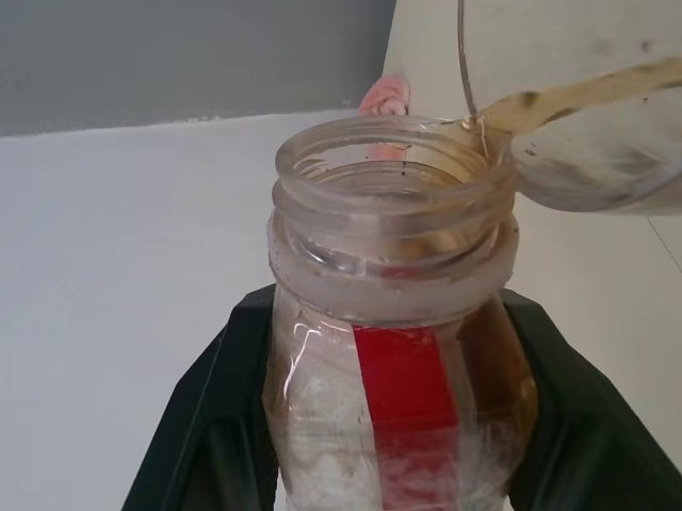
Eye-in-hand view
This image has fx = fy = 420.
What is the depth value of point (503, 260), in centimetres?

6.6 cm

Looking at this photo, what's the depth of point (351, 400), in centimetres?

6.1 cm

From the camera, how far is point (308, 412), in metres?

0.063 m

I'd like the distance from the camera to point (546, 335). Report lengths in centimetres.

7.1 cm

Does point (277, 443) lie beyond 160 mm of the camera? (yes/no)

no

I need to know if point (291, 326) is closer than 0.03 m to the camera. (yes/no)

no

